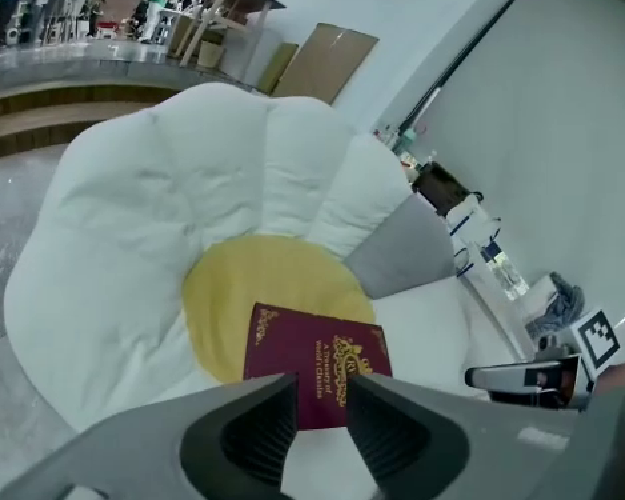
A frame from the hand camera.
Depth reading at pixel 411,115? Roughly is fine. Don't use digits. one hundred ten centimetres
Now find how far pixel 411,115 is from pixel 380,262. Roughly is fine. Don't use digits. one hundred eighteen centimetres
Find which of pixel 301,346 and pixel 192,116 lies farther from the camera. pixel 192,116
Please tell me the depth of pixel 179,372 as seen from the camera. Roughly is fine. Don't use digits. nineteen centimetres
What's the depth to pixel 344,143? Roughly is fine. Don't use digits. fifty-two centimetres
